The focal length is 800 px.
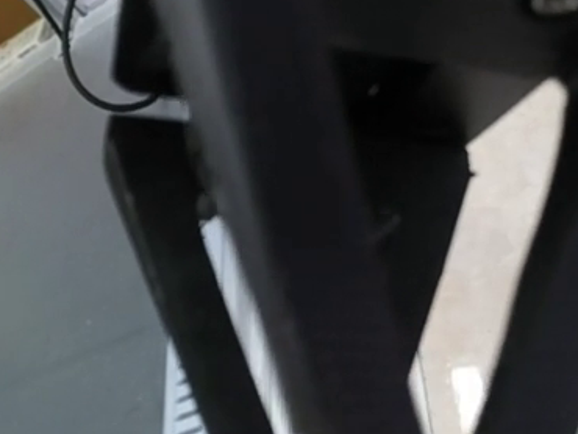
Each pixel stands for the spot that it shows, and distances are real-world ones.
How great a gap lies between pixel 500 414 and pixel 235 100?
1.48 inches

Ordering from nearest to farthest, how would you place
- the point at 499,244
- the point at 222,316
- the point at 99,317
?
the point at 222,316, the point at 499,244, the point at 99,317

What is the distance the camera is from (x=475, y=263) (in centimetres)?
37.2

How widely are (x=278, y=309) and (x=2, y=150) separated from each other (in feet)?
2.45

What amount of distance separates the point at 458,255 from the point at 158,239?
0.900 feet

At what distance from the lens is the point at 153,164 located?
13.0 centimetres

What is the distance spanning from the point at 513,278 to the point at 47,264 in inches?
14.41

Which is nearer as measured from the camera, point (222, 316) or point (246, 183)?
point (246, 183)

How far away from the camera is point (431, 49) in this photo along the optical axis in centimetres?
8.2

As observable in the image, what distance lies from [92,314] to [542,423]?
1.553 ft

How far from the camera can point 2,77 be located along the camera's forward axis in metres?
0.86

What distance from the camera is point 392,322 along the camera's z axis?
0.07 meters

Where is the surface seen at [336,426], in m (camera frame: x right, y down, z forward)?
(0.004, 0.018, 0.067)

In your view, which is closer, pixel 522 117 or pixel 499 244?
pixel 499 244

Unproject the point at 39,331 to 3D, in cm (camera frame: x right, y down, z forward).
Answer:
(-17.5, 8.0, 54.4)

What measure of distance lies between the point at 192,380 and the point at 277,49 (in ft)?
0.23

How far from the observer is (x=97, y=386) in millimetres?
476

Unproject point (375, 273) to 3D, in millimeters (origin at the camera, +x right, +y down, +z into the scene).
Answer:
(7, 5, 68)

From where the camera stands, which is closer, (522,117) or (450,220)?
(450,220)

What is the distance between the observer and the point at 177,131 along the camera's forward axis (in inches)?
5.28

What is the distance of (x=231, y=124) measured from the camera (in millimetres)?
66

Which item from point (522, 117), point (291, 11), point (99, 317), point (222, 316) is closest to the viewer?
point (291, 11)

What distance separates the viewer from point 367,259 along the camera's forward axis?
6.8 cm
